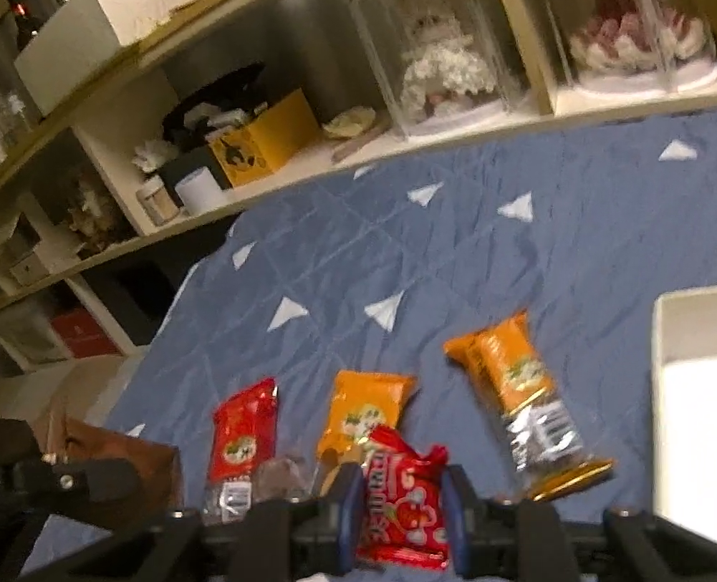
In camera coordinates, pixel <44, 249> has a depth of 1.131 metres.
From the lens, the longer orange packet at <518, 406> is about 0.283 metres away.
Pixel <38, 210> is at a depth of 1.126 metres.
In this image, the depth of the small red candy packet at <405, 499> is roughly 0.127 metres.
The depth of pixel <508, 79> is 0.601 metres.
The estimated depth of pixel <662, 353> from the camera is 0.280 metres.
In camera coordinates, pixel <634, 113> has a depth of 0.503 metres.
